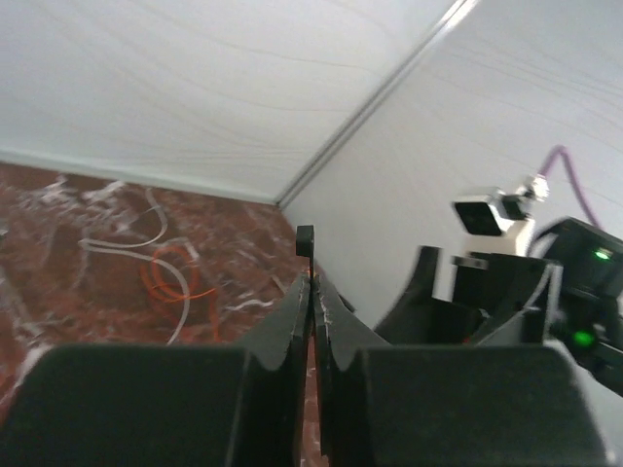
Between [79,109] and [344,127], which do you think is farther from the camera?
[344,127]

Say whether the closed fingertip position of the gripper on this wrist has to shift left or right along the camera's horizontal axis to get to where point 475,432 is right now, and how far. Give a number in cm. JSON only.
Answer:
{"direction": "right", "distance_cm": 1.9}

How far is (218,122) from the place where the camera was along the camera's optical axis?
0.702 metres

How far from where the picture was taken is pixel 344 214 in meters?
0.967

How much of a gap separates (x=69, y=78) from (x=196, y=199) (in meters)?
0.310

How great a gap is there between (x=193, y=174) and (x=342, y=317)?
738 millimetres

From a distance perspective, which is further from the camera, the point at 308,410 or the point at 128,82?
the point at 128,82

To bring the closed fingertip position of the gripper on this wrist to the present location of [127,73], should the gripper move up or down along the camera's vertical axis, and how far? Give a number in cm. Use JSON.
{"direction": "up", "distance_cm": 24.4}

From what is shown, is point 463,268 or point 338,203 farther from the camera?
point 338,203

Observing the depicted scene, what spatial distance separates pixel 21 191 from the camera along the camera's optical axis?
1.589 ft

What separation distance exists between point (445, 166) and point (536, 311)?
0.607m

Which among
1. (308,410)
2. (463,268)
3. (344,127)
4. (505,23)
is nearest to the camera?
(308,410)

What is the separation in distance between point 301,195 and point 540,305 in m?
0.804

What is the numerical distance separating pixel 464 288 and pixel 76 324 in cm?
40.6

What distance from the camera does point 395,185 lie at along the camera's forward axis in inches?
35.28

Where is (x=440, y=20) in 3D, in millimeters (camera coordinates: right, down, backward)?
(282, -472, -832)

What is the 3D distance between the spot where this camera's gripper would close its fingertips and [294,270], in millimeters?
679

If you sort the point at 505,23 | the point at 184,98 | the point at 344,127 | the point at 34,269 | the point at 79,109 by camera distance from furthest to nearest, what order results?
the point at 344,127
the point at 505,23
the point at 184,98
the point at 79,109
the point at 34,269

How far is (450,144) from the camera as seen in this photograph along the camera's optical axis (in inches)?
32.66

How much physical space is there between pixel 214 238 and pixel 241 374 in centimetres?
69.5

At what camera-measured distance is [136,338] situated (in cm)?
45.3

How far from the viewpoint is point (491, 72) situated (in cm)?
78.6

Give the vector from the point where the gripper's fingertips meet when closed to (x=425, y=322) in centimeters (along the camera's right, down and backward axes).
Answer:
(10.9, 6.2, -19.7)

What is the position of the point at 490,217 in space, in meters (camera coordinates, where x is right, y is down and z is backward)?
(0.152, -0.015, -0.325)

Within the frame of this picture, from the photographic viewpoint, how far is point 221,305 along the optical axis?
0.594 m

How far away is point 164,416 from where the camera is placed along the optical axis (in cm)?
3.1

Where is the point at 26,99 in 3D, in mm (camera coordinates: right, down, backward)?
(-366, -173, -483)
